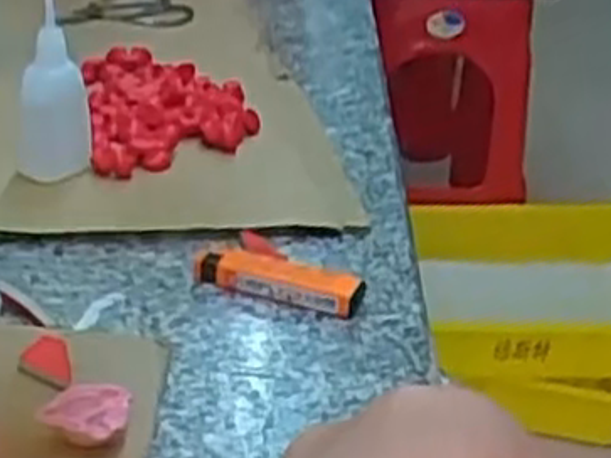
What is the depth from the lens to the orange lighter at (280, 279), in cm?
55.9
